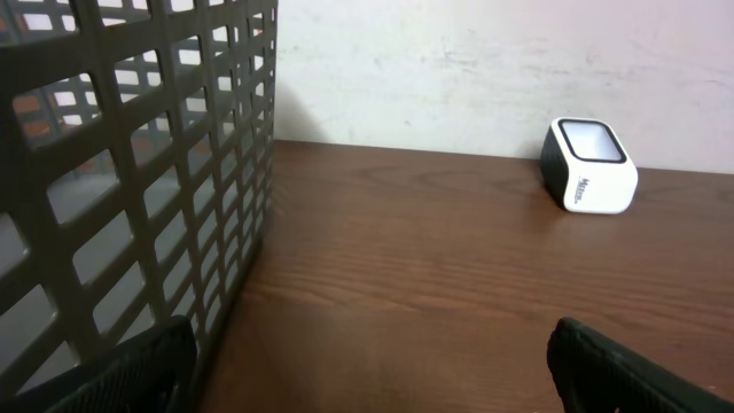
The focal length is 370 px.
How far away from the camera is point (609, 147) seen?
0.479 meters

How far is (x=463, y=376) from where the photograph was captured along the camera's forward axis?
270mm

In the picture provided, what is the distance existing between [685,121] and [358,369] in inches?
24.83

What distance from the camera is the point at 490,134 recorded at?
597 mm

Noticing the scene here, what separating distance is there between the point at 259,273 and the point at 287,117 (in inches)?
12.93

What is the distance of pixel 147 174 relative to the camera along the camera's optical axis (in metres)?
0.136

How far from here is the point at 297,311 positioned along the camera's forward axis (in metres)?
0.313

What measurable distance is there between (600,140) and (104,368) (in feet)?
1.838

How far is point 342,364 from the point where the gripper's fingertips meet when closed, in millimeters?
197

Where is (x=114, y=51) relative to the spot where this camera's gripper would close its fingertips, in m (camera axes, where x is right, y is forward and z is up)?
(-0.073, 0.012, 0.079)

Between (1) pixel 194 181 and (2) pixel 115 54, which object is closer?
(2) pixel 115 54

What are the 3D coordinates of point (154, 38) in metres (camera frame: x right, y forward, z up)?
(-0.076, 0.131, 0.060)

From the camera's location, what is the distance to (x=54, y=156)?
0.303 feet

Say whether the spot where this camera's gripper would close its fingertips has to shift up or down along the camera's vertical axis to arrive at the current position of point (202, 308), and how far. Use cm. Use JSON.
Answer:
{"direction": "down", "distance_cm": 2.6}

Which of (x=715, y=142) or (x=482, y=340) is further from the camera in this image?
(x=715, y=142)

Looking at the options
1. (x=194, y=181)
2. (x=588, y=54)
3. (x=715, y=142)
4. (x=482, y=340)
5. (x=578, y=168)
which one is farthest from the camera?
(x=715, y=142)

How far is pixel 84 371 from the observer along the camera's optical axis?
0.066m

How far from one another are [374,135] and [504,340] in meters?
0.395

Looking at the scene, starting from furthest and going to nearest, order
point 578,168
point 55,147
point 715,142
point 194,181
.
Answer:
point 715,142 → point 578,168 → point 194,181 → point 55,147

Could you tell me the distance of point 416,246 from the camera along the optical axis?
15.69 inches

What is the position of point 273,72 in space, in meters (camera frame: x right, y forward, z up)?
(-0.080, 0.308, 0.111)

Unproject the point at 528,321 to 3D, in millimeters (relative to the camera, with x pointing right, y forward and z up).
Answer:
(136, 319, -99)

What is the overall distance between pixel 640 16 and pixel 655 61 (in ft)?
0.232

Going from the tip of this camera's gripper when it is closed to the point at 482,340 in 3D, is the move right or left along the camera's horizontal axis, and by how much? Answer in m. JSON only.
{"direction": "right", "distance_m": 0.092}

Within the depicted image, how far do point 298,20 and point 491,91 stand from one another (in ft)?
0.987

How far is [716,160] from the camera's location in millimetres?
599

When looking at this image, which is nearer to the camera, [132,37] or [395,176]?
[132,37]
